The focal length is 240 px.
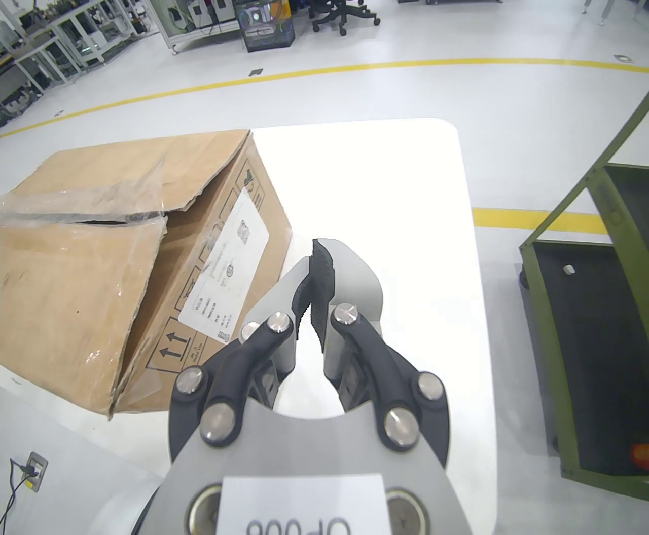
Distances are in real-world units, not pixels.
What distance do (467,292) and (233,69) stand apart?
2776mm

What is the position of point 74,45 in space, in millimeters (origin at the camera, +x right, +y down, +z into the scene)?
(-3512, -3062, 3046)

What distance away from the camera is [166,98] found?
2.15 meters

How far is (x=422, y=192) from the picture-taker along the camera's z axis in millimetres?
358

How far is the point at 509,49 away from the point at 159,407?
268.5 cm

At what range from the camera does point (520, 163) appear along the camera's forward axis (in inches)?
43.63

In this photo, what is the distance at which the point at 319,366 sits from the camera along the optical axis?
268 mm

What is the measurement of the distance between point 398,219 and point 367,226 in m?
0.04

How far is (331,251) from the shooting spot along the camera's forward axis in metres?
0.11

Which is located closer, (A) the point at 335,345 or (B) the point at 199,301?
(A) the point at 335,345

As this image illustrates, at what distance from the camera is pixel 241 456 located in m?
0.05

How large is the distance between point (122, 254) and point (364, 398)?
180mm

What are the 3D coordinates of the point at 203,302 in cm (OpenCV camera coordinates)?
(-9.0, 3.6, 19.1)

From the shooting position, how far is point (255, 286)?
0.27m

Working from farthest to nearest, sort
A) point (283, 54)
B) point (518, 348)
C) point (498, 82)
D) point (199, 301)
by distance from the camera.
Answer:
point (283, 54) → point (498, 82) → point (518, 348) → point (199, 301)

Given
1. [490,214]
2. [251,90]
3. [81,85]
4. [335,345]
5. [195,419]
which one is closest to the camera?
[195,419]

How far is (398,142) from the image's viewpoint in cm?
42.1

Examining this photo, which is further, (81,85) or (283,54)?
(81,85)

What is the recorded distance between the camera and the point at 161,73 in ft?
8.18

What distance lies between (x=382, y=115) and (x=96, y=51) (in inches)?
173.79

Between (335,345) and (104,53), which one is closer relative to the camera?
(335,345)

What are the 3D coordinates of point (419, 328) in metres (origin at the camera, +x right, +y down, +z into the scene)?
(0.112, 0.079, 0.267)

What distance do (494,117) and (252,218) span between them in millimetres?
1662
